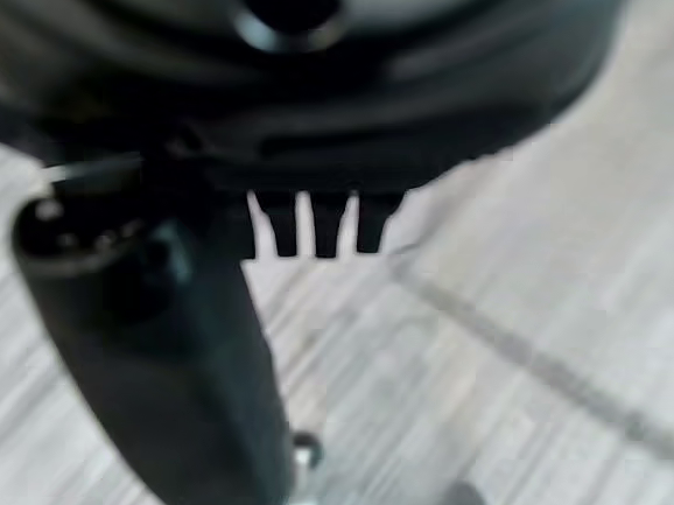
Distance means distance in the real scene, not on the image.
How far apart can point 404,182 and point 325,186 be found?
0.054ft

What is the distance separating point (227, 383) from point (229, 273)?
2.1cm

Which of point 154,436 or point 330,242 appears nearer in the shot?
point 154,436

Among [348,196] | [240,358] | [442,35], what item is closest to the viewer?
[442,35]

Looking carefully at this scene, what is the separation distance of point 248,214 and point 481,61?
2.79 inches

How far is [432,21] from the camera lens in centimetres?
4.6

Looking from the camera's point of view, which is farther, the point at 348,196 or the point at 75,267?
the point at 348,196

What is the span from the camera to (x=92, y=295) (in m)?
0.05

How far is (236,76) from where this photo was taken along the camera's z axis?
4.8 cm

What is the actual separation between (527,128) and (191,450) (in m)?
0.09

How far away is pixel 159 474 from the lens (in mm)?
67

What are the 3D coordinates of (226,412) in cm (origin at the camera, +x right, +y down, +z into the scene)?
(-2.2, 3.1, 6.7)

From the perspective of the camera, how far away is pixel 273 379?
8.2cm

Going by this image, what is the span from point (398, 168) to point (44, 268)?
0.06 metres

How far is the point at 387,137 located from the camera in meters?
0.06

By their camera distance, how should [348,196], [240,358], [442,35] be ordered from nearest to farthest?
[442,35] → [240,358] → [348,196]

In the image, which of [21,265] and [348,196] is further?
[348,196]

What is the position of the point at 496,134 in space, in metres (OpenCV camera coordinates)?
(0.027, -0.020, 0.061)

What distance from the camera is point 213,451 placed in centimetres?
6.8

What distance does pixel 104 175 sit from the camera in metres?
0.05

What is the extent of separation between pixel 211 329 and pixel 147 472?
1.37 inches

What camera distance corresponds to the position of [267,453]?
0.258 ft

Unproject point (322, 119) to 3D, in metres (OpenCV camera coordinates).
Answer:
(-0.002, -0.020, 0.054)
